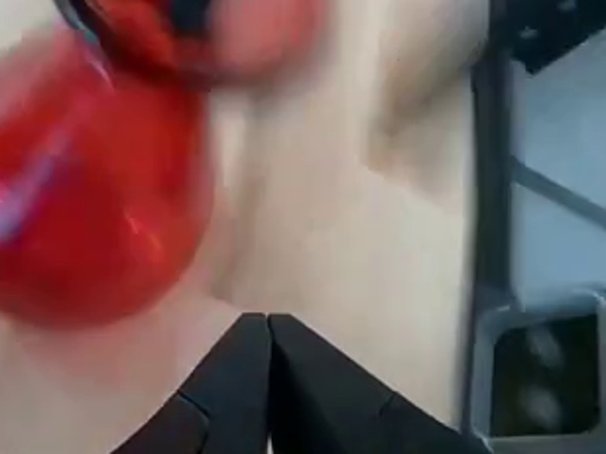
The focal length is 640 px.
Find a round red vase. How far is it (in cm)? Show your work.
Location: (67, 164)
Edges: (6, 314), (121, 72)
Apparent span = sqrt((121 - 6)**2 + (314 - 72)**2) = 268 px
Physical span ~ 5.4 cm
Depth = focal length * physical span / apparent span = 640 * 5.4 / 268 = 12.9 cm
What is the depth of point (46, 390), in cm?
16.1
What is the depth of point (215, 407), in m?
0.070
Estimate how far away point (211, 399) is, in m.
0.072
